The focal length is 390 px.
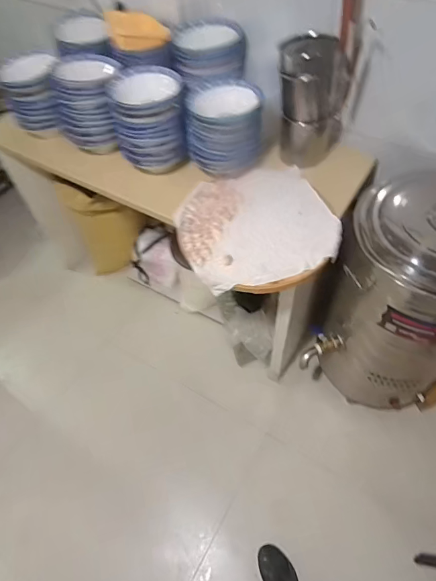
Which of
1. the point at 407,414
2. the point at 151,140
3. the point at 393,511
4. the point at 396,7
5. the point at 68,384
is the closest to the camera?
the point at 151,140

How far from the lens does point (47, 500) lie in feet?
4.55

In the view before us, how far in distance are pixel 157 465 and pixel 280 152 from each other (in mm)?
1142

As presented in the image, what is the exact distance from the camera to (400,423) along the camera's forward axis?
149.9 centimetres

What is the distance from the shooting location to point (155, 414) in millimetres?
1518

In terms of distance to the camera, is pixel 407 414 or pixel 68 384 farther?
pixel 68 384

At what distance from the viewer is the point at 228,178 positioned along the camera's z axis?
3.754ft

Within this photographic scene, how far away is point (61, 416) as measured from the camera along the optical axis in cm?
157.0

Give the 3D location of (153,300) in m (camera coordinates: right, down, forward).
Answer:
(-0.287, 0.046, 1.747)

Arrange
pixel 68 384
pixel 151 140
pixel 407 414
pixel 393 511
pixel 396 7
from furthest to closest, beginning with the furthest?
pixel 68 384, pixel 407 414, pixel 393 511, pixel 396 7, pixel 151 140

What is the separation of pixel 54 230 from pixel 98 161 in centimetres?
56.9

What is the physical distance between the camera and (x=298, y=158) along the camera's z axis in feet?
3.73

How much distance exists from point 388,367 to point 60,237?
1.43m

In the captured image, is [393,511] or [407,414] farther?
[407,414]

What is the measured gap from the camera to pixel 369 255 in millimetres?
938

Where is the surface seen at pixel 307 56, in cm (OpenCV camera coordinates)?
(21.2, -55.5, 93.5)

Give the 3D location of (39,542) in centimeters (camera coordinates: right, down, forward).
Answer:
(-59.9, 84.4, 132.0)

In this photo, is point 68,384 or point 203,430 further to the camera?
point 68,384

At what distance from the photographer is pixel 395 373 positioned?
119.5 centimetres

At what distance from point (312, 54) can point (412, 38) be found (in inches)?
18.10

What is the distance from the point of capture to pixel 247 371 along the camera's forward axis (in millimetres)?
1581

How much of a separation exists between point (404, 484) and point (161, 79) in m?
1.50

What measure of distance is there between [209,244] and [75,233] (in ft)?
3.29
